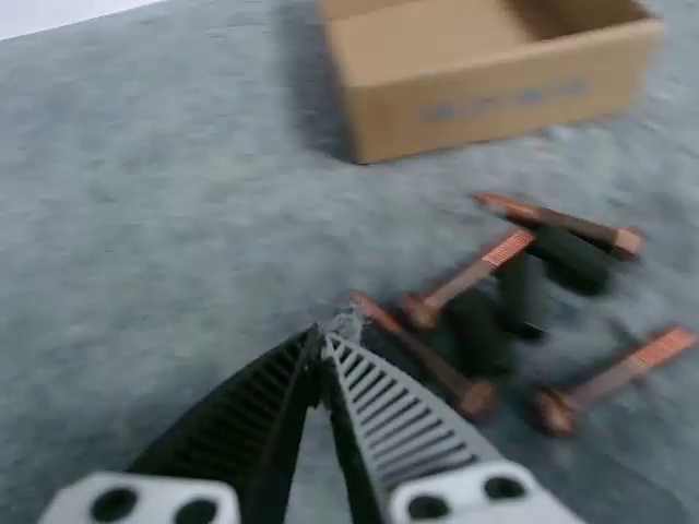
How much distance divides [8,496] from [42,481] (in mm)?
15

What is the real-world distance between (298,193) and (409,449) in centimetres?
19.5

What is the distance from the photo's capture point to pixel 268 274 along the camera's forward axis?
0.240 m

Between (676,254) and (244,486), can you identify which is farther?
(676,254)

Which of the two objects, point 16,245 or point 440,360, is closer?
point 440,360

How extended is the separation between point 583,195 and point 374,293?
4.55 inches

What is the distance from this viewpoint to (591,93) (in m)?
0.255

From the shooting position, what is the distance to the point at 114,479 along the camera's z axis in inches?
2.97

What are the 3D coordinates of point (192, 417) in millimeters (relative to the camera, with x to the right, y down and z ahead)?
(-30, 30, 95)

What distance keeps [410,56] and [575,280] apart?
183 millimetres

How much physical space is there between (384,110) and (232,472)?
0.195 metres

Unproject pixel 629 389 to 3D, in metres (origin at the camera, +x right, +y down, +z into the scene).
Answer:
(0.109, 0.049, 0.192)

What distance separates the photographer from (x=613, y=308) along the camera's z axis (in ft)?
0.689

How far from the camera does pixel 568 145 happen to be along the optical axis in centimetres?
26.3

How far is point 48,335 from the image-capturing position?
0.777 ft

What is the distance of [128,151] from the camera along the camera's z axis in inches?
11.87

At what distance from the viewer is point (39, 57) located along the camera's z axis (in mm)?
370

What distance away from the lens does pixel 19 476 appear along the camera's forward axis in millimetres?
203

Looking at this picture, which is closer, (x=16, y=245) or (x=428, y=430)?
(x=428, y=430)

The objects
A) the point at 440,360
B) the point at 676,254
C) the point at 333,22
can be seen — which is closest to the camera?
the point at 440,360

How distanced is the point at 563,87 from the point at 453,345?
0.144 m

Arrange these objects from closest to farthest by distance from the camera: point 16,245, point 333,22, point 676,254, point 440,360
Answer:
point 440,360 → point 676,254 → point 16,245 → point 333,22

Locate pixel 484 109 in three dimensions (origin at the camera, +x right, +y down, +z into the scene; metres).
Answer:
(0.069, -0.078, 0.251)
